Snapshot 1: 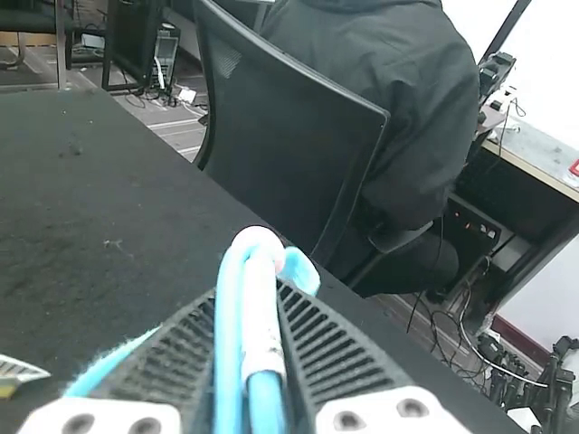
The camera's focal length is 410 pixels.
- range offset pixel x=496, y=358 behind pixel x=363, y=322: 1.035 m
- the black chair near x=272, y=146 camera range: 0.749 m
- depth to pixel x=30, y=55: 2.157 m
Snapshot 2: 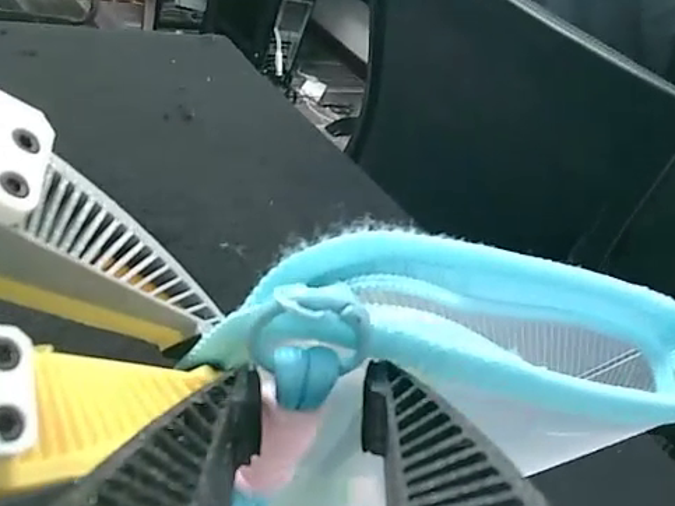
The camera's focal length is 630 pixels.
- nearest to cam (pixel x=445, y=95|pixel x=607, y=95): Pixel x=607, y=95
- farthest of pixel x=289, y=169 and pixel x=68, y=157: Pixel x=289, y=169
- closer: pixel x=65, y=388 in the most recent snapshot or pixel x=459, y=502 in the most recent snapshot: Pixel x=459, y=502 in the most recent snapshot
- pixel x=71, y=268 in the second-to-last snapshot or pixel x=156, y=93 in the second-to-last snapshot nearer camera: Pixel x=71, y=268 in the second-to-last snapshot
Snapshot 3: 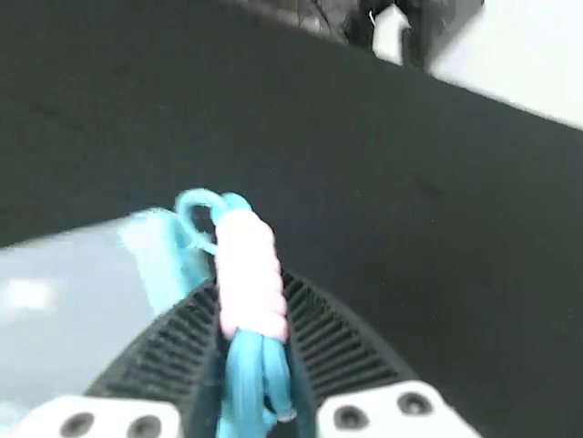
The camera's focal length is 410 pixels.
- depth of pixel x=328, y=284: 0.271 m
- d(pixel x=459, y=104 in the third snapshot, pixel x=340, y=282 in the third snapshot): 0.187 m
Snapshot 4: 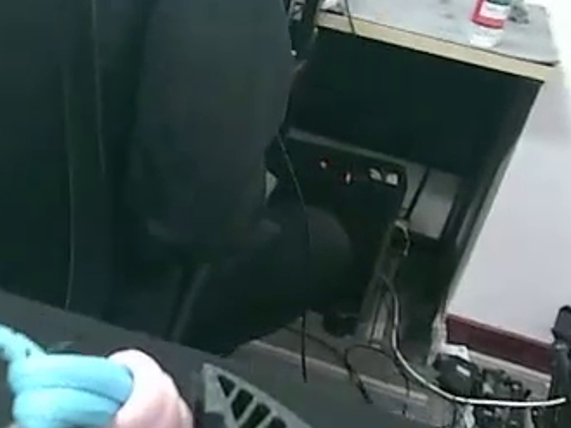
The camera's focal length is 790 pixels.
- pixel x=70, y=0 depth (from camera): 0.552 m
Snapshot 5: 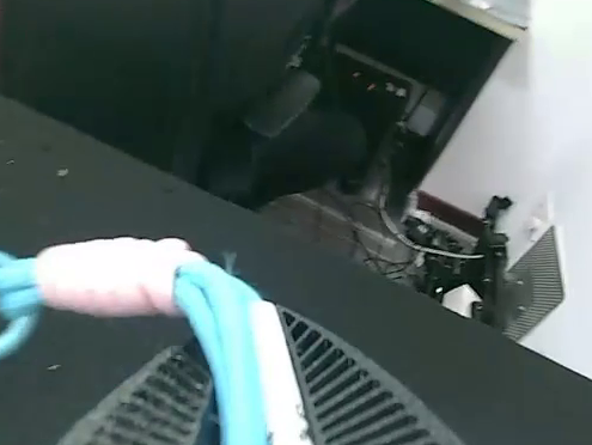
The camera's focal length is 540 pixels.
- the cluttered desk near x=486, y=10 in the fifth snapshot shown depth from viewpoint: 1.197 m
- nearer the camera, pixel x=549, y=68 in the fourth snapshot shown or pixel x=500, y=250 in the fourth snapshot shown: Pixel x=549, y=68 in the fourth snapshot shown
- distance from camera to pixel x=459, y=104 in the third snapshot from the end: 0.342 m
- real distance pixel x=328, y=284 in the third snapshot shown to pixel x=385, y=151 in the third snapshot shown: 0.113 m
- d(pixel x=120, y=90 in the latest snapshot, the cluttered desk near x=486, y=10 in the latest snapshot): 0.878 m
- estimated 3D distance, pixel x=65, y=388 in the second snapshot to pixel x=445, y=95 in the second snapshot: 0.676 m
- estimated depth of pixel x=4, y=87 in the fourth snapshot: 0.598 m
